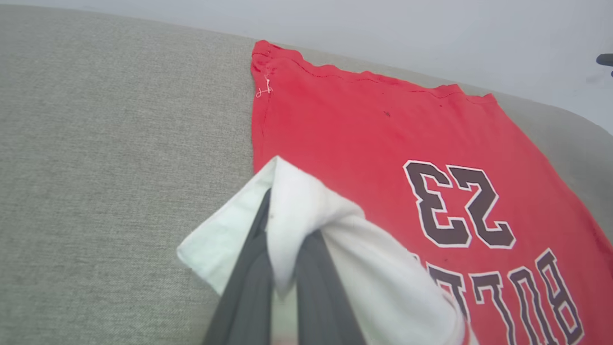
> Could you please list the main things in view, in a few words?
Red jersey, white cloth, dark gripper fingers, grey surface
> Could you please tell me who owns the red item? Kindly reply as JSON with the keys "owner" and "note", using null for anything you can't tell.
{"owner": null, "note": "The photo doesn't show who owns it, so I can't tell."}
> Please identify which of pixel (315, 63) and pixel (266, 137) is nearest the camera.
Pixel (266, 137).
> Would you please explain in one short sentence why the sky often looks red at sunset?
Sunlight passes through more air at sunset, which scatters away much of the blue light and leaves more red.
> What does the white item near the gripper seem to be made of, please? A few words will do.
Soft fabric
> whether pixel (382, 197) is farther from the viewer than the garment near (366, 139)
No.
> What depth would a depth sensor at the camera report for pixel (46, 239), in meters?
Roughly 0.144 m.
